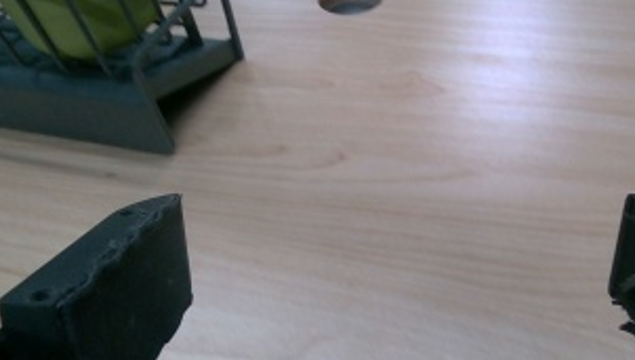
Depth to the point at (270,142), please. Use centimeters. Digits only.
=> 25.7
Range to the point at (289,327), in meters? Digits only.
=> 0.186
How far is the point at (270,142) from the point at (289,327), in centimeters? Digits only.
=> 10.9
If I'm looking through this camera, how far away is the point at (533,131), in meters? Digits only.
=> 0.234
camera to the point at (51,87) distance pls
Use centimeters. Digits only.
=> 25.1
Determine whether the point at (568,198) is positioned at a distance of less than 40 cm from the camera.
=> yes
